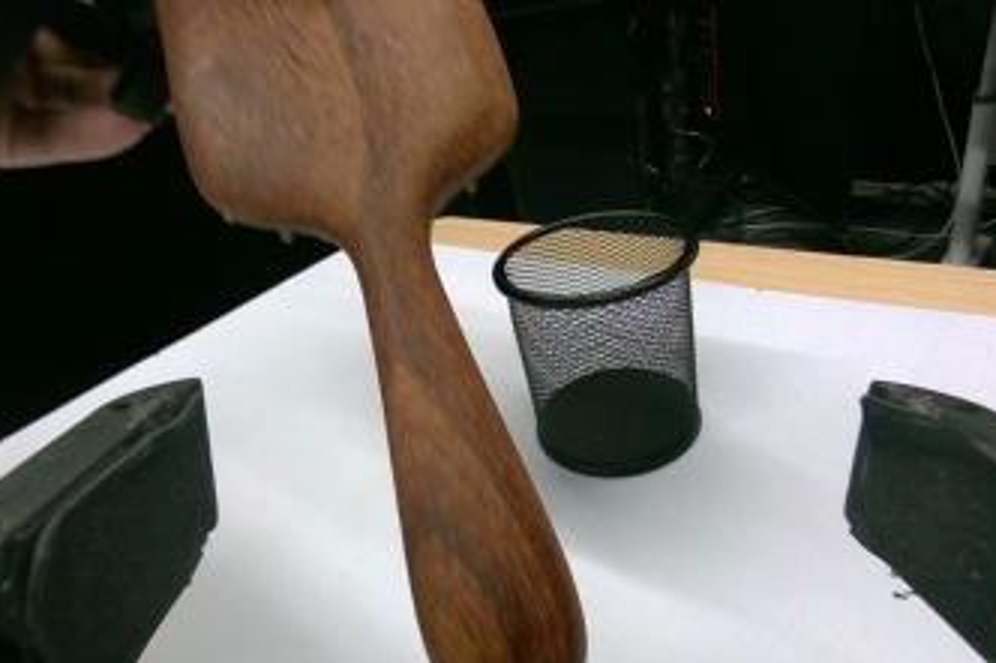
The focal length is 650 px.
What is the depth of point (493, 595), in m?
0.114
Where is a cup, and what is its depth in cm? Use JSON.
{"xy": [595, 316], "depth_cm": 26.0}
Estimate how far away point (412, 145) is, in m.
0.149
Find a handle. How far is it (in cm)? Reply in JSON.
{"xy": [490, 580], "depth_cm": 11.4}
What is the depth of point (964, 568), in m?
0.071
